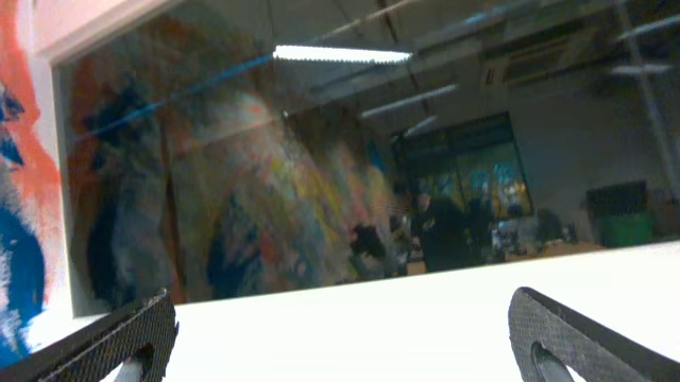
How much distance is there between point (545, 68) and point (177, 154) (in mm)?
934

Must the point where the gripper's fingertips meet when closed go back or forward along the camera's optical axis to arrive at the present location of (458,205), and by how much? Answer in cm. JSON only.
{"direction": "forward", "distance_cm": 61.4}

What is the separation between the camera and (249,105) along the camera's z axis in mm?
905

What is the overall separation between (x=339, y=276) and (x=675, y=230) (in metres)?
0.617

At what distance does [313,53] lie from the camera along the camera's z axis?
0.835m

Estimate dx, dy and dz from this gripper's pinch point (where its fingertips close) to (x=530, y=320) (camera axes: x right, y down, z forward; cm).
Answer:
(4.6, -0.4, -1.4)

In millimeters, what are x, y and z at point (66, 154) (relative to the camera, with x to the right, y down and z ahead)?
(-926, -120, 1169)

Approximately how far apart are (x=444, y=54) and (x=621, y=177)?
0.400 metres

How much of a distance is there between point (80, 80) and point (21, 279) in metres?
0.656

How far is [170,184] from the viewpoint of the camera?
100.4 cm

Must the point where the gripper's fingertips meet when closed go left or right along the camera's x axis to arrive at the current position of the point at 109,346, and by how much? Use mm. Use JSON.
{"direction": "left", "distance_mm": 48}

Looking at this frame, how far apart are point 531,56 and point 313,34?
0.480 m

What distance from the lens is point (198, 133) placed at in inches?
38.08

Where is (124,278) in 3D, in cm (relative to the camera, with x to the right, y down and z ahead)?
(-65.7, 27.7, 106.1)

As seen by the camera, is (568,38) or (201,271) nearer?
(568,38)

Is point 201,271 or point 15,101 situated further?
point 15,101

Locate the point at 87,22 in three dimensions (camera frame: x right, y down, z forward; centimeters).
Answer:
(-78.4, -52.5, 107.4)

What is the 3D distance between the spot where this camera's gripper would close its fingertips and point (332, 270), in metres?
0.727

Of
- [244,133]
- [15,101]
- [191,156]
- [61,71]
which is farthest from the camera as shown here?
[61,71]

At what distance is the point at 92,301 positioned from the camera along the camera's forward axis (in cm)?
110.6

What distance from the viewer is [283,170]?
2.839ft

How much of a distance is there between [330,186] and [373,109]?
20.1 centimetres

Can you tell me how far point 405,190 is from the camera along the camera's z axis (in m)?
0.752

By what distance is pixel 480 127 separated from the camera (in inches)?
27.45

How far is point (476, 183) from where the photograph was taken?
27.45 inches

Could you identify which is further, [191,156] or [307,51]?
[191,156]

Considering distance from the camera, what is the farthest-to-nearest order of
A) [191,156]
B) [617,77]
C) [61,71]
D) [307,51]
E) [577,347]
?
1. [61,71]
2. [191,156]
3. [307,51]
4. [617,77]
5. [577,347]
